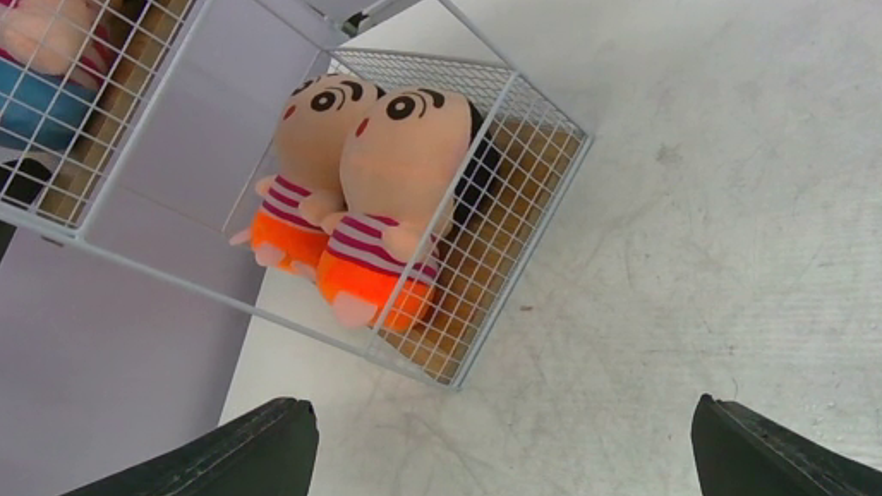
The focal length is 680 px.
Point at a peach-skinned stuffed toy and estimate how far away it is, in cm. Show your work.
Location: (285, 235)
Edges: (270, 265), (345, 76)
Apparent size = √((345 - 270)² + (265 - 76)²) = 203 px
Real size ≈ 16.5 cm
Distance from the camera = focal length · real size / apparent size = 680 · 16.5 / 203 = 55.3 cm
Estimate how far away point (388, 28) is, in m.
0.729
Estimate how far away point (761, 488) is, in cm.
11.2
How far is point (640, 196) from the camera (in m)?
0.410
